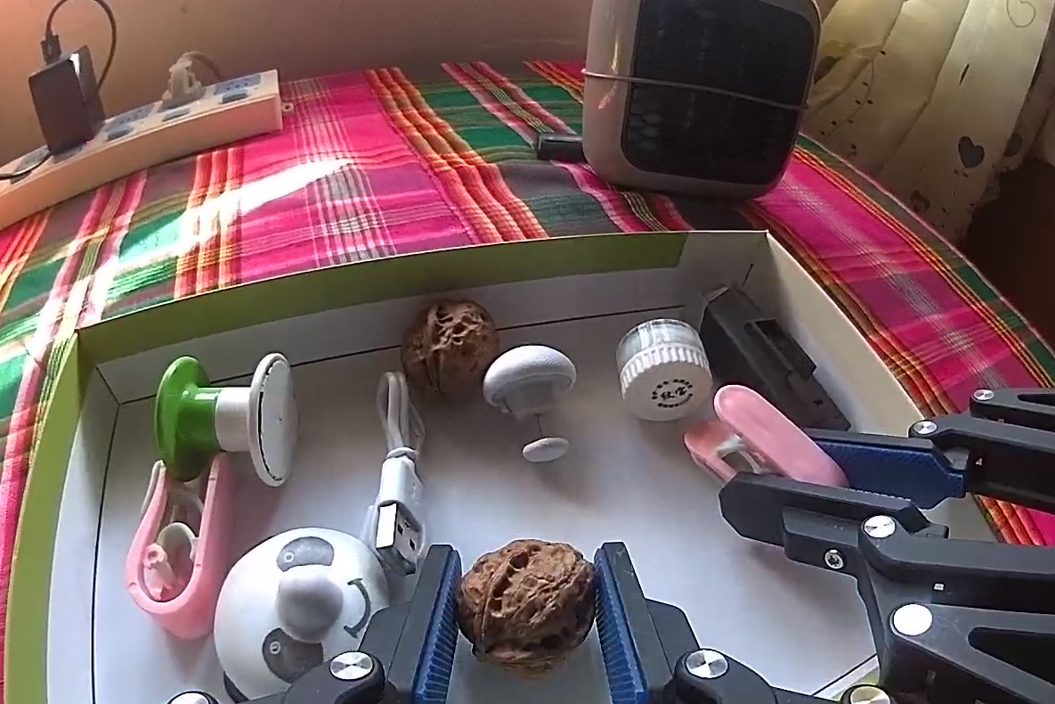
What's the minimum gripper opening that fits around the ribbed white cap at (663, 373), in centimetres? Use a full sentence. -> Edge to edge, the ribbed white cap at (663, 373) spans 2.6 centimetres.
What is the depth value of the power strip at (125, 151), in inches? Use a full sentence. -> The camera sees the power strip at (125, 151) at a depth of 9.6 inches.
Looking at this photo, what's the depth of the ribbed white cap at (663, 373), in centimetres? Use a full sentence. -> The ribbed white cap at (663, 373) is at a depth of 14.8 centimetres.
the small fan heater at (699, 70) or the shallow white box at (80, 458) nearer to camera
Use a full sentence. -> Looking at the small fan heater at (699, 70) and the shallow white box at (80, 458), the camera sits closer to the shallow white box.
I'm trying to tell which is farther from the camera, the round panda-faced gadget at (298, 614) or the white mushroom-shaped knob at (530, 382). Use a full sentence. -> Of the round panda-faced gadget at (298, 614) and the white mushroom-shaped knob at (530, 382), the one farther from the camera is the white mushroom-shaped knob.
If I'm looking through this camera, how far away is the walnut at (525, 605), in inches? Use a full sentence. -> The camera is separated from the walnut at (525, 605) by 3.9 inches.
